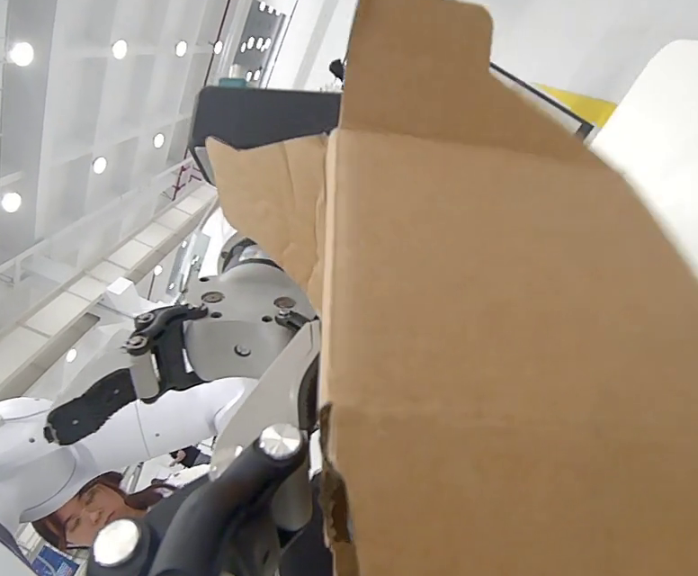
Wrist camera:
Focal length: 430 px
Q1. Need depth of the spot at pixel (251, 24) from the camera.
A1. About 6.36 metres

Q2. Report the depth value at the spot at pixel (12, 292).
A2. About 4.88 metres

Q3. How far does the spot at pixel (79, 31) lie from the point of view of this shot?
A3. About 4.52 metres

Q4. Is the spot at pixel (139, 95) set back farther from the camera than the spot at pixel (645, 41)? Return a boolean.
A4. True

Q5. Assess if the spot at pixel (680, 208) is at a larger distance from the camera than the spot at pixel (246, 25). Return a boolean.
A5. False

Q6. Work out how far the spot at pixel (645, 41) is from the spot at pixel (79, 31).
A6. About 5.29 metres

Q7. Tell me how far it is between the spot at pixel (680, 208) and the spot at pixel (251, 24).
A7. About 7.32 metres

